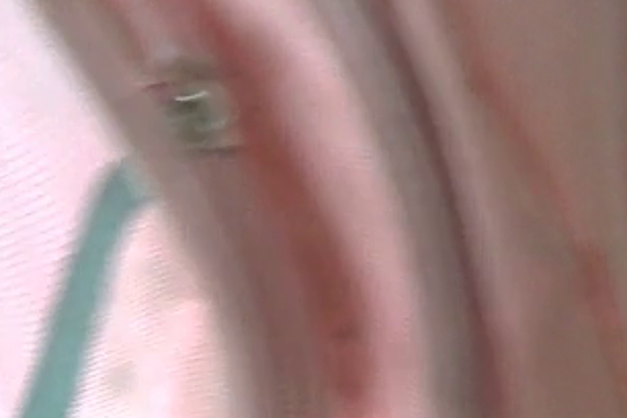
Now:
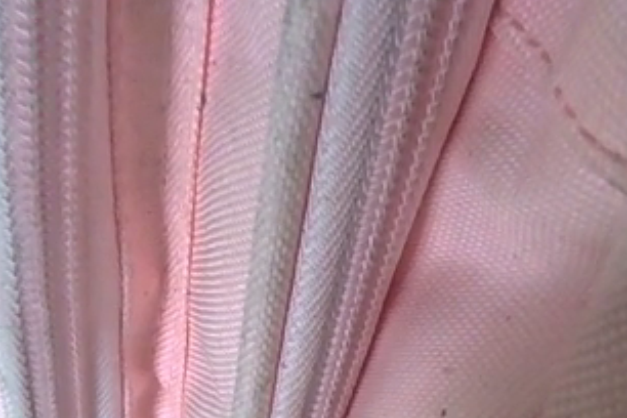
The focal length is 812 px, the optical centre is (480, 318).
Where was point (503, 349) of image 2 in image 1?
out of view
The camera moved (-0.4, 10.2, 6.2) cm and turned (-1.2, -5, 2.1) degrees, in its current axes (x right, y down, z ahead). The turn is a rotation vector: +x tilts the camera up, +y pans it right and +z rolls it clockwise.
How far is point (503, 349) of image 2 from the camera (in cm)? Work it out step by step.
In image 1: out of view, so can't triangulate
Depth by eye ~ 8.7 cm
